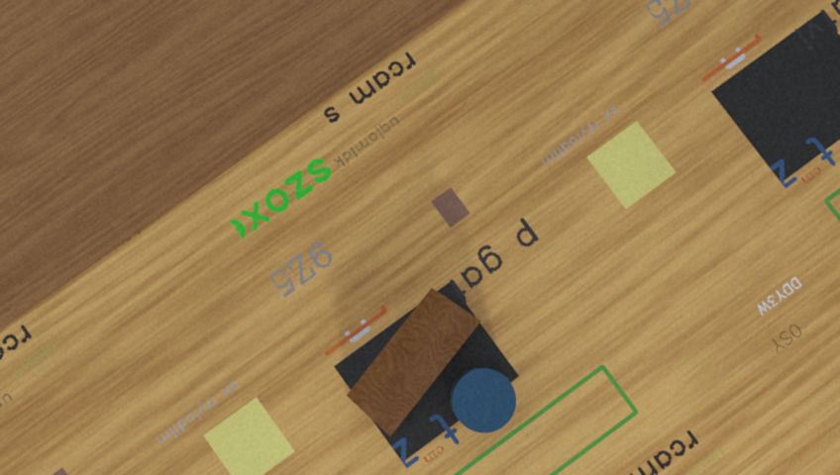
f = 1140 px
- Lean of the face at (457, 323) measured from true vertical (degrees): 39 degrees
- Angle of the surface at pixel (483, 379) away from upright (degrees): 90 degrees
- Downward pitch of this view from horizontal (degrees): 84 degrees
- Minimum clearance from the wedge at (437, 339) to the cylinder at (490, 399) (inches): 0.4 in
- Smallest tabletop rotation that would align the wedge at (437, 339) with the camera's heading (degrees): 37 degrees
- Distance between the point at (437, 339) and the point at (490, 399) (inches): 1.9 in
